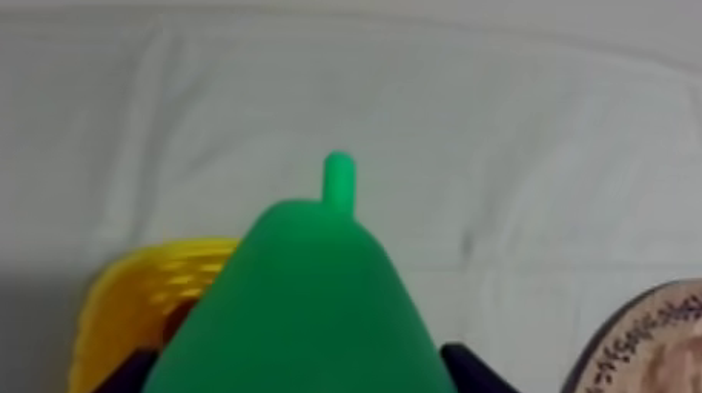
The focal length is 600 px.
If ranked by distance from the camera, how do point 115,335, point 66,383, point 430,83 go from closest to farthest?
point 115,335 → point 66,383 → point 430,83

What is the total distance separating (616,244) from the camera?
487mm

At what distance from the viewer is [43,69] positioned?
0.49 meters

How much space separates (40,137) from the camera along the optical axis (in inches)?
18.26

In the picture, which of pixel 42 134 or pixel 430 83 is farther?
pixel 430 83

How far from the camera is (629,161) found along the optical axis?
1.711 feet

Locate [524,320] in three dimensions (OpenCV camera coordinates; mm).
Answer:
(140, 97, 453)

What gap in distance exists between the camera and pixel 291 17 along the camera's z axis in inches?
21.24

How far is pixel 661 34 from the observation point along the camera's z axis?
562 millimetres

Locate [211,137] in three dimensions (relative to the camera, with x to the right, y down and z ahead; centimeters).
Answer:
(-11.4, -4.9, 47.9)

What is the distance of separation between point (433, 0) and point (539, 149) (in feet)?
0.56

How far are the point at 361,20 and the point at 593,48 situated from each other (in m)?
0.25

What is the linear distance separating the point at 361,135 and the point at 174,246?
0.692 feet

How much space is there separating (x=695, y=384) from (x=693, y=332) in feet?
0.15

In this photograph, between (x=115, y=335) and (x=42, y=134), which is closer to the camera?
(x=115, y=335)

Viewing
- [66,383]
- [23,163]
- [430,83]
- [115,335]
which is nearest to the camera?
[115,335]

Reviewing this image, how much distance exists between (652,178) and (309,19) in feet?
1.18

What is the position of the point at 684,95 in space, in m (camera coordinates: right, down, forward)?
(0.365, -0.109, 0.567)

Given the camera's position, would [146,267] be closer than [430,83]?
Yes

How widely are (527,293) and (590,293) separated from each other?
60 millimetres

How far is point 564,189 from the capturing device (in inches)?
19.72

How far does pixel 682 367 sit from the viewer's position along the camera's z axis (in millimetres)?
447

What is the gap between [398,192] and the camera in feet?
1.57
